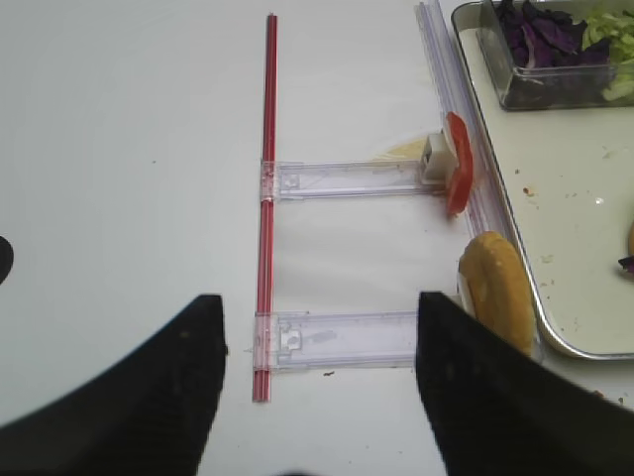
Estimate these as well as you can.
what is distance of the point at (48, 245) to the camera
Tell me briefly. Depth: 378 mm.
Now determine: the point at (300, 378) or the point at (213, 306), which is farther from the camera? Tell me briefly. the point at (300, 378)
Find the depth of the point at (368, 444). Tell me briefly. It's roughly 297 mm from the lens.
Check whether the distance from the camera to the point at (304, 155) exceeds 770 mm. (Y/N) N
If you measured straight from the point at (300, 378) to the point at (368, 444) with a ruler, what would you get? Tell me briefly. That's roughly 57 mm.
